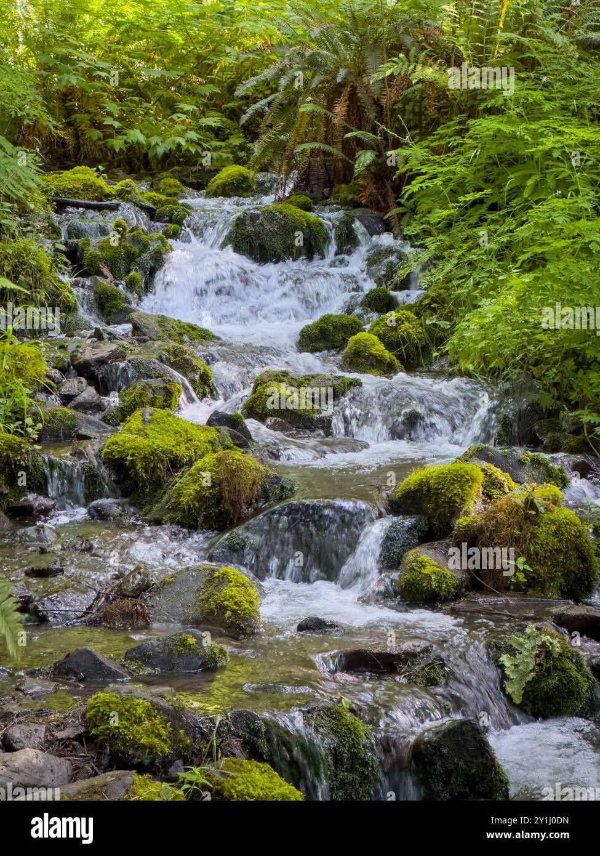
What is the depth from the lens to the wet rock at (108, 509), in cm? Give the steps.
Edges: (86, 510), (130, 510)
Actual size parallel to the image plane ≈ 38.4 cm
Apparent size = 130 - 86 = 44 px
Focal length ≈ 770 px
Depth = focal length * actual size / apparent size = 770 * 38.4 / 44 = 672.0 cm
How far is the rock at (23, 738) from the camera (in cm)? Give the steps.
Edges: (0, 738), (46, 735)
Actual size parallel to the image plane ≈ 18.9 cm
Apparent size = sqrt((46 - 0)^2 + (738 - 735)^2) = 46 px
Depth = focal length * actual size / apparent size = 770 * 18.9 / 46 = 316.4 cm
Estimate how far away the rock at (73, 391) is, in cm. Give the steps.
Edges: (59, 399), (84, 378)
Actual size parallel to the image plane ≈ 35.1 cm
Apparent size = sqrt((84 - 59)^2 + (399 - 378)^2) = 33 px
Depth = focal length * actual size / apparent size = 770 * 35.1 / 33 = 819.0 cm
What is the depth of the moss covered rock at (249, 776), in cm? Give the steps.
Edges: (212, 793), (302, 794)
Actual size parallel to the image plane ≈ 35.9 cm
Apparent size = sqrt((302 - 212)^2 + (794 - 793)^2) = 90 px
Depth = focal length * actual size / apparent size = 770 * 35.9 / 90 = 307.1 cm
